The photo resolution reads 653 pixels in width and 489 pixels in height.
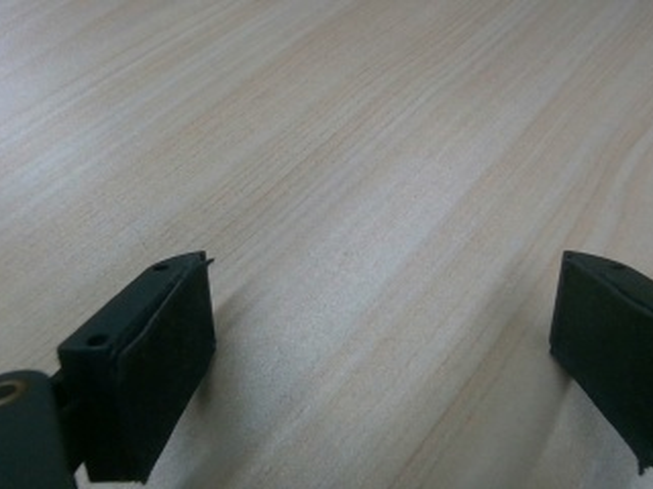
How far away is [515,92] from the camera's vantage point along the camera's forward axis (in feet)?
0.470

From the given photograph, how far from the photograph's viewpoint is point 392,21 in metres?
0.162

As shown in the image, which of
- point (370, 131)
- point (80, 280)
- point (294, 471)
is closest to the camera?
point (294, 471)

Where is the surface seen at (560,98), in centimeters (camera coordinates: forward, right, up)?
(14.1, 7.7, 4.8)

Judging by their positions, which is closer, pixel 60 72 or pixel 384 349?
pixel 384 349

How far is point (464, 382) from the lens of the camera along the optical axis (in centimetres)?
10.0

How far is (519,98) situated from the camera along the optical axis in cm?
14.2

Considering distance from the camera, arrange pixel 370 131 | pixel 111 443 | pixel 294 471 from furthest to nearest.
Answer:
1. pixel 370 131
2. pixel 294 471
3. pixel 111 443

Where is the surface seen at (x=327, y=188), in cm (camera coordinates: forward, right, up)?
(12.7, 0.0, 1.6)

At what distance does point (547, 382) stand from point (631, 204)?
60 millimetres

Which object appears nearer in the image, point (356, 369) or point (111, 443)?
point (111, 443)

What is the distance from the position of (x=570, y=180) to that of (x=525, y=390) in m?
0.064

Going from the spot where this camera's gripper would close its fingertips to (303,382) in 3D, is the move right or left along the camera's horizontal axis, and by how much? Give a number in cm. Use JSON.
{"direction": "left", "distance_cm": 2.1}

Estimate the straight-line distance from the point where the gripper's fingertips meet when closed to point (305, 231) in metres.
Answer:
0.025

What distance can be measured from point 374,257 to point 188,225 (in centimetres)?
5.1

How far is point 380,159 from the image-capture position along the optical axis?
5.16 inches

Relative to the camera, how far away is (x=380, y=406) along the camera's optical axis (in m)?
0.098

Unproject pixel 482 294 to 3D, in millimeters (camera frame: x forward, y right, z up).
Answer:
(110, 39, -13)

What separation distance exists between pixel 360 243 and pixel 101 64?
11.2cm

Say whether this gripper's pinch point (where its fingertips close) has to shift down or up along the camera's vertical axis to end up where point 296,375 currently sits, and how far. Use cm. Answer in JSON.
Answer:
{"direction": "down", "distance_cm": 2.3}

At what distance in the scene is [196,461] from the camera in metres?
0.094

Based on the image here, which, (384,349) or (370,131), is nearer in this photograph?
(384,349)

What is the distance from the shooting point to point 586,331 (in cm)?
8.0

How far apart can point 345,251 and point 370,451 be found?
48 millimetres

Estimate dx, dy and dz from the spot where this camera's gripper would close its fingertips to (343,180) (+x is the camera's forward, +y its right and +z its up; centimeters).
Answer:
(1.5, -1.0, 2.6)

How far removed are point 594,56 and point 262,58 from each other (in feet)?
0.384

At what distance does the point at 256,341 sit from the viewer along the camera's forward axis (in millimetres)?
106
